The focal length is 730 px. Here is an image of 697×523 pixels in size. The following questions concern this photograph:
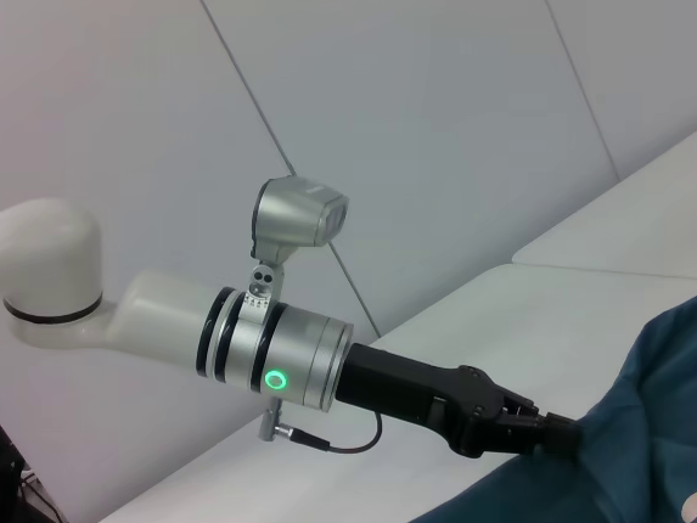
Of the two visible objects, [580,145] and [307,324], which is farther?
[580,145]

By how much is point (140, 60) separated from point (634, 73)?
0.62 meters

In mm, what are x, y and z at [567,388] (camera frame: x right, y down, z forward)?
(166, 96, 557)

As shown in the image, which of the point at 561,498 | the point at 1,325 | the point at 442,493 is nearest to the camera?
the point at 561,498

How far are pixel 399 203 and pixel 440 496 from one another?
0.44m

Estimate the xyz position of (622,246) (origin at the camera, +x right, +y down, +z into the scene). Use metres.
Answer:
(0.283, -0.016, 0.764)

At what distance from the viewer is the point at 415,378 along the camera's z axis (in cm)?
45.2

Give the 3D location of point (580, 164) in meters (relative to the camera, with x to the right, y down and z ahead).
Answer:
(0.302, -0.126, 0.960)

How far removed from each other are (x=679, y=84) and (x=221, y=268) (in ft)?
2.15

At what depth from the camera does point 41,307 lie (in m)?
0.44

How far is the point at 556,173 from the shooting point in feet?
3.12

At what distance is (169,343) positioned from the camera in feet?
1.46

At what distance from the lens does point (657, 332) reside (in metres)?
0.52

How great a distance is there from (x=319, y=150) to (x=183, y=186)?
16.0cm

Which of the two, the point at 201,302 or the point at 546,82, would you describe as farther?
the point at 546,82

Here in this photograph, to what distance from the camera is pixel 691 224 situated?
0.72 meters

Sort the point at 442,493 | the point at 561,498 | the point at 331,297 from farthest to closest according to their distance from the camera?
the point at 331,297 → the point at 442,493 → the point at 561,498

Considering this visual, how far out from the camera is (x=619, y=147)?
3.202 ft

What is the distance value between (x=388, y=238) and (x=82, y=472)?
42.9 centimetres

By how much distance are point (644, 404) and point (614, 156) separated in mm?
578

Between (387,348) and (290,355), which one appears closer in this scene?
(290,355)

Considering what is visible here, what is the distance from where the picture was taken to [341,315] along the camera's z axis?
88.2 centimetres

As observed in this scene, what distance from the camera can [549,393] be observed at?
563mm
